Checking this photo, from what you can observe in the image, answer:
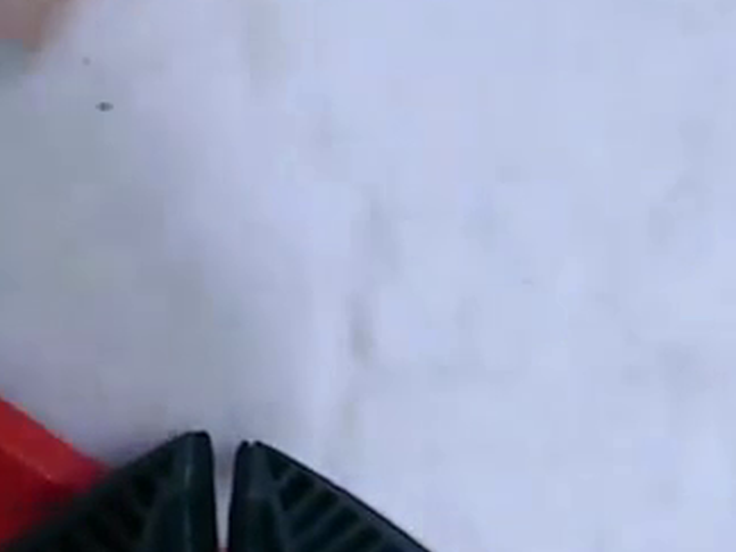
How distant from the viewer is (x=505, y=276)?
123mm

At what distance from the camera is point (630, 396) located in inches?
5.12

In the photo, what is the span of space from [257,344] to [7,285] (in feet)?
0.103

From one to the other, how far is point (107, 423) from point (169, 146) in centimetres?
3.7

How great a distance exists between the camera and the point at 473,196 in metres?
0.119

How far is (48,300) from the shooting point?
4.79 inches

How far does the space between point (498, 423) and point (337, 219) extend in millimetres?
33

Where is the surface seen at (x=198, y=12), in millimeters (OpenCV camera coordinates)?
(-18, -28, 111)

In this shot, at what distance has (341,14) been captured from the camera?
0.112 meters

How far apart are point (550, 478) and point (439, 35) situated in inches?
2.25

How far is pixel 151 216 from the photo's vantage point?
11.9 centimetres

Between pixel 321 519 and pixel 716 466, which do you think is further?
pixel 716 466

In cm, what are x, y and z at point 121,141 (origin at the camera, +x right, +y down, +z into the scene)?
(-2.8, -1.5, 11.6)

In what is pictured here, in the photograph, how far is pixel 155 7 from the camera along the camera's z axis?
0.111m

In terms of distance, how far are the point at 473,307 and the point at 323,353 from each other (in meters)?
0.019

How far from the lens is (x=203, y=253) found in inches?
4.76

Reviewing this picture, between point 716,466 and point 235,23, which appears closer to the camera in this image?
point 235,23

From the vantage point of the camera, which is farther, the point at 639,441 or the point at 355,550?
the point at 639,441

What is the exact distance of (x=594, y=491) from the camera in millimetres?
134

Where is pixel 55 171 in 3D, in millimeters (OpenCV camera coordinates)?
(-36, -12, 117)
